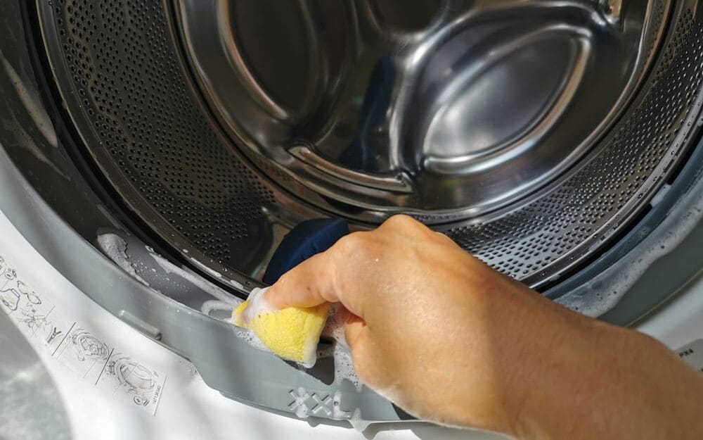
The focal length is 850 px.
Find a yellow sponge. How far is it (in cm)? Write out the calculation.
Location: (284, 328)
Opposite edges: (233, 310), (318, 340)
Span in pixels = sqrt((318 - 233)**2 + (340 - 310)**2) = 90 px
Physical span ~ 6.0 cm
Distance from the camera = focal length * physical span / span in pixels = 850 * 6.0 / 90 = 56.7 cm
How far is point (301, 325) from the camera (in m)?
0.561
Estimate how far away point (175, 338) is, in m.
0.592
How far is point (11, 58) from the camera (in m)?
0.606
